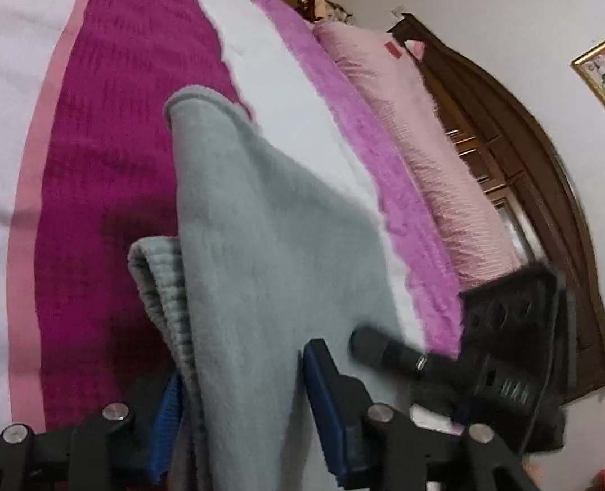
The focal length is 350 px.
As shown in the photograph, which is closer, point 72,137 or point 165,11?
point 72,137

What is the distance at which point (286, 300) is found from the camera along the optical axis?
0.13 meters

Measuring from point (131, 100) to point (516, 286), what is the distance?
0.985ft

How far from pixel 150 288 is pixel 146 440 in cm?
5.0

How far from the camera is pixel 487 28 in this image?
1.46 metres

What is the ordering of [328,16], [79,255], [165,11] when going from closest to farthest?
[79,255], [165,11], [328,16]

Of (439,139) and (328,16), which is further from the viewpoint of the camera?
(328,16)

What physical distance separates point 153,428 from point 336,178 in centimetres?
39.9

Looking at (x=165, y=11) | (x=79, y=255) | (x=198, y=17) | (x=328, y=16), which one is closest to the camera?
(x=79, y=255)

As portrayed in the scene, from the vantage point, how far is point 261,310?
11.1 centimetres

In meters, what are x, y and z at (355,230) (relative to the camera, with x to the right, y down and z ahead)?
(0.032, -0.009, 0.202)

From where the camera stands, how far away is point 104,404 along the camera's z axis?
4.35 inches

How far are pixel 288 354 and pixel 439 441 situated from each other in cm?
6.1

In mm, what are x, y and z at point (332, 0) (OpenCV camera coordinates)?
(313, -1881, 2182)

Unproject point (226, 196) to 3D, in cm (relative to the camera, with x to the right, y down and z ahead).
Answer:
(-2.5, -1.6, 11.2)

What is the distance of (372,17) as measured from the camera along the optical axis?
1.95 m

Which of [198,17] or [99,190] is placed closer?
[99,190]

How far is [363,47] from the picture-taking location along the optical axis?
1.20 m

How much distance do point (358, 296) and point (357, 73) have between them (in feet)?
3.82

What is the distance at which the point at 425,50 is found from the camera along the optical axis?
163.1 centimetres

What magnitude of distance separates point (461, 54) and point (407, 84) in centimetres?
62.6

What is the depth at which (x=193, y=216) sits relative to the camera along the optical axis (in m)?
0.10

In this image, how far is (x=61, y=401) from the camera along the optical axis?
0.10 m
